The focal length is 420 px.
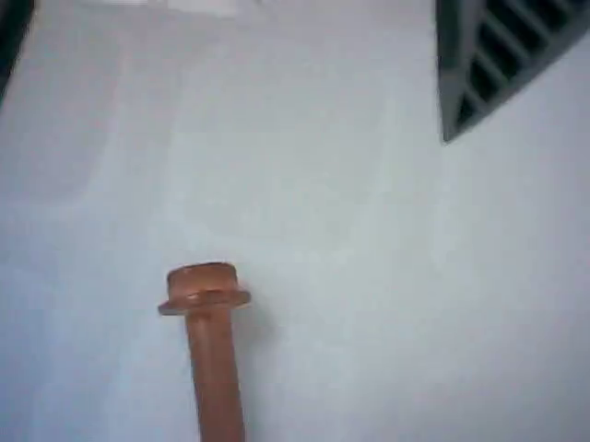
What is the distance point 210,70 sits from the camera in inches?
8.22
